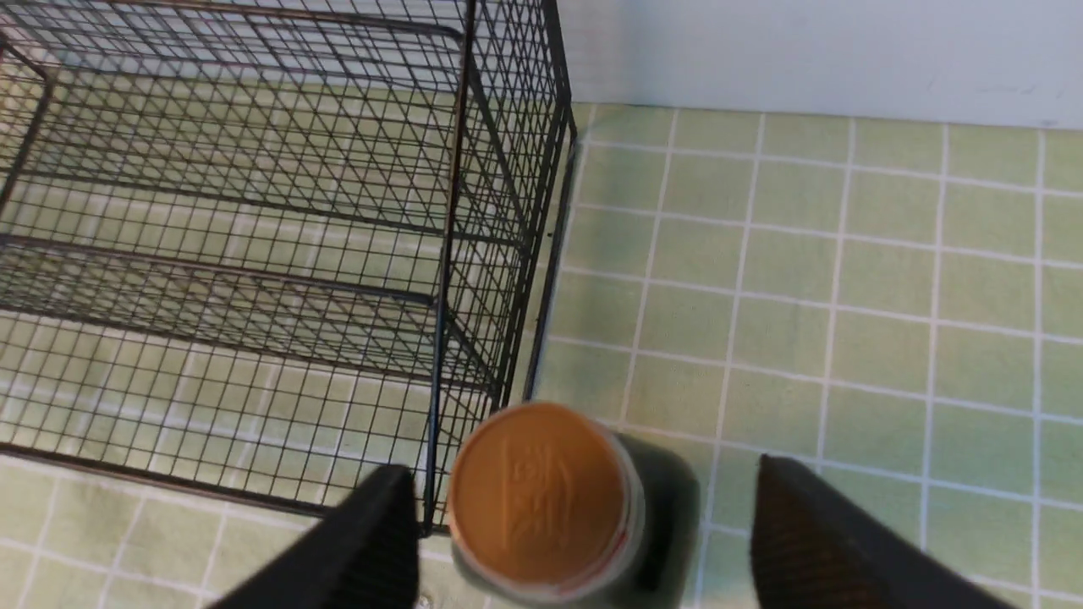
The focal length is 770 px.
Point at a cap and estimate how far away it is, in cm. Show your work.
Location: (536, 496)
Edges: (448, 494), (625, 494)
Span in pixels = 625 - 448 = 177 px
Physical span ~ 3.3 cm
Distance from the camera = focal length * physical span / span in pixels = 770 * 3.3 / 177 = 14.4 cm
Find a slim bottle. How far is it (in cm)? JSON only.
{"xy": [573, 500], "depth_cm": 13.7}
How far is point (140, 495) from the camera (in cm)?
42.3
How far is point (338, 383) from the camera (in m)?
0.42
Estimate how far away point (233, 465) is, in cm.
41.5
